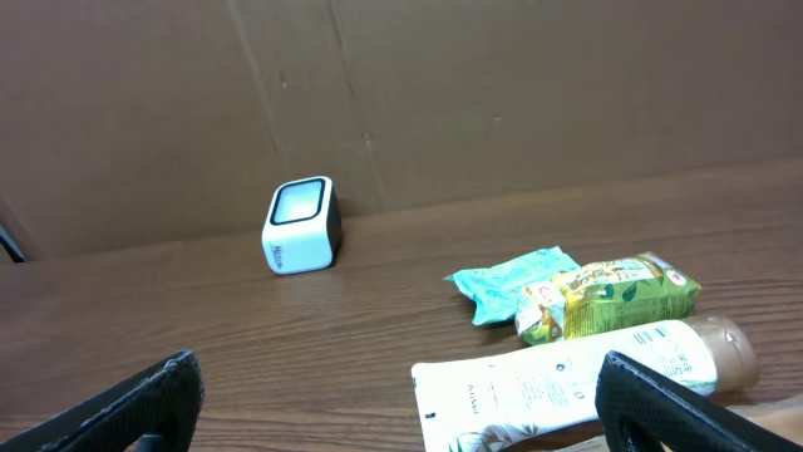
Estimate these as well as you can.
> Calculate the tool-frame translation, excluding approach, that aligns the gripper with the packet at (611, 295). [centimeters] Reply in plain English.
Aligning the claw with the packet at (611, 295) in the tool frame takes 15.8 cm to the right and 10.3 cm down.
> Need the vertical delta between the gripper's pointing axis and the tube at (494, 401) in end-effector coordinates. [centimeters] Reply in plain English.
To bring the jaws onto the tube at (494, 401) vertically in the wrist view, the gripper should travel 14.2 cm down.
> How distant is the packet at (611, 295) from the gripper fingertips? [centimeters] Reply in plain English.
Distance from the fingertips to the packet at (611, 295): 26.2 cm.
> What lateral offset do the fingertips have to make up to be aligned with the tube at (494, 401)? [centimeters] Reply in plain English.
Seen from the wrist camera, the tube at (494, 401) is offset from the fingertips by 6.2 cm to the right.
